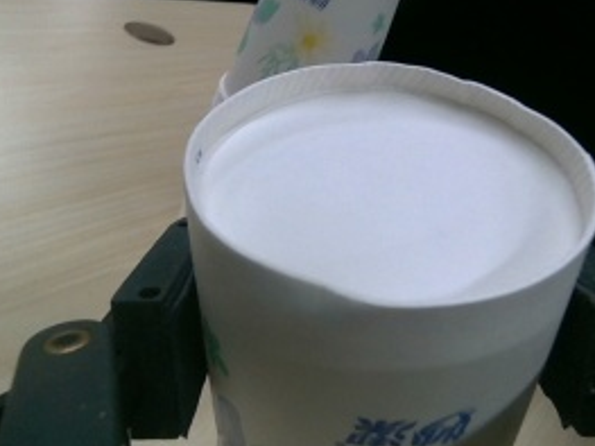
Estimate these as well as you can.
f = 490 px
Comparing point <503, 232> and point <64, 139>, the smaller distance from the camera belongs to point <503, 232>.
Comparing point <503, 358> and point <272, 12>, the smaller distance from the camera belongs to point <503, 358>.
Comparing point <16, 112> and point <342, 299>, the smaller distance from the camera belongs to point <342, 299>.
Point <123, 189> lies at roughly thirty-one centimetres from the camera.
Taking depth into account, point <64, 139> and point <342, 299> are thirty-two centimetres apart.
